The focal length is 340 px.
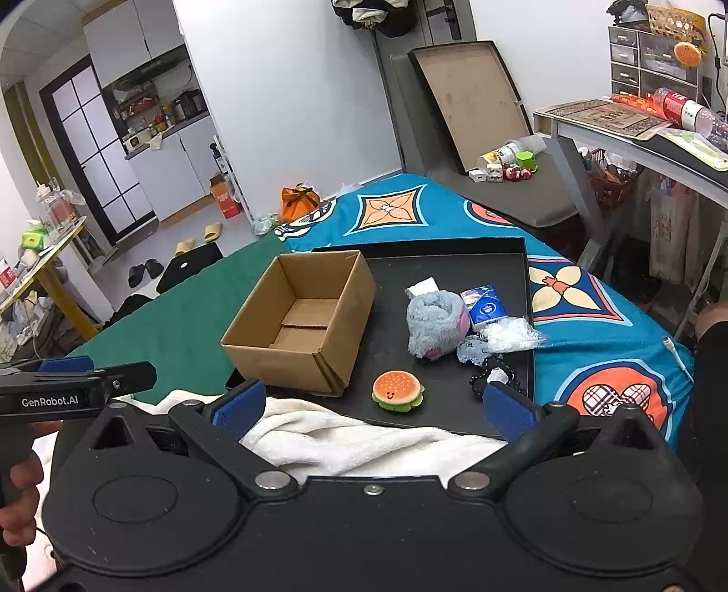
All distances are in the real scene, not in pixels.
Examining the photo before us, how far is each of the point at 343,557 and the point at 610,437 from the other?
0.07 meters

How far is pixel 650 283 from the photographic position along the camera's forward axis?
624 mm

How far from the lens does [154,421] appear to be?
2.97 inches

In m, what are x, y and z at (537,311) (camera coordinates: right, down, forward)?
(0.236, 0.015, 0.451)

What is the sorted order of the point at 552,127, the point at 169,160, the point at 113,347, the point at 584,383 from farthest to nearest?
the point at 169,160, the point at 113,347, the point at 552,127, the point at 584,383

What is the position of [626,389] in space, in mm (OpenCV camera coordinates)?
(307, 108, 319)

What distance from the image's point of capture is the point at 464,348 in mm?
416

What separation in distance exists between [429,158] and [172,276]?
1150 millimetres

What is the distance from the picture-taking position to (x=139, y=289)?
1754mm

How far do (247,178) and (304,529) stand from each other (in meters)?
1.77

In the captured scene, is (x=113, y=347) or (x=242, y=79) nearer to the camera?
(x=113, y=347)

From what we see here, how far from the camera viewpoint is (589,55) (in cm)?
57.8

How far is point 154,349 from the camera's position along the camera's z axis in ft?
2.00

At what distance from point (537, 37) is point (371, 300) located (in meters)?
0.93

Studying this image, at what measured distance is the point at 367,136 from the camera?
1.70 m

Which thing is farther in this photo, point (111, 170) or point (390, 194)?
point (111, 170)

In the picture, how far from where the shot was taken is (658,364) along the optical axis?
1.059ft

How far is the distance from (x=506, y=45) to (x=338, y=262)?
0.95 metres

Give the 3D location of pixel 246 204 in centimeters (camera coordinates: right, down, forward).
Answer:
(-67.5, -51.1, 166.2)

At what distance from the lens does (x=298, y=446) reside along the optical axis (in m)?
0.31

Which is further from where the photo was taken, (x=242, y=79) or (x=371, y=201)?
(x=242, y=79)

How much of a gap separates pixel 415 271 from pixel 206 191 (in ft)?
8.29

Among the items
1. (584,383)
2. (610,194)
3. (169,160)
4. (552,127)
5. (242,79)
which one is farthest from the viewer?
(169,160)
